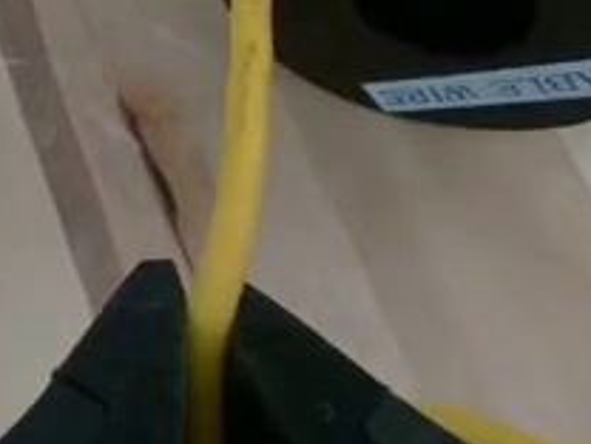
Q: in the picture how much farther away the spot at x=220, y=49 is than the spot at x=288, y=391
(in cm) Answer in JSON.
A: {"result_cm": 8.8}
Q: Quick one: depth of the spot at x=416, y=49? (in cm) Answer in JSON.
A: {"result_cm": 14.9}
Q: How much distance lies between the spot at x=134, y=4 and the spot at x=220, y=49, point to point? (in cm) Answer in JSON.
A: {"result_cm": 1.8}
Q: Tell me how far into the scene the spot at x=444, y=334 sits, measured from the camera. (in cm) Answer in JSON.
A: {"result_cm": 15.6}
